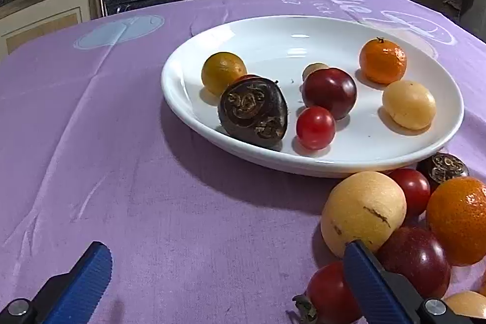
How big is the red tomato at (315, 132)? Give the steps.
Actual size ≈ 2.8 cm
Edges: (315, 106), (315, 150)
Apparent size = 150 - 106 = 44 px
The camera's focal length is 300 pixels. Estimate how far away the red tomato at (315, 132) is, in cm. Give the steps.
Depth = focal length * actual size / apparent size = 300 * 2.8 / 44 = 19.1 cm
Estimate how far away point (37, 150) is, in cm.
24.2
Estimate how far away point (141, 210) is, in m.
0.185
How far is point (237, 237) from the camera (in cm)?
16.6
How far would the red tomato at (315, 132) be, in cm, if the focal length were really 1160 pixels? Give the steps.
Depth = focal length * actual size / apparent size = 1160 * 2.8 / 44 = 73.8 cm
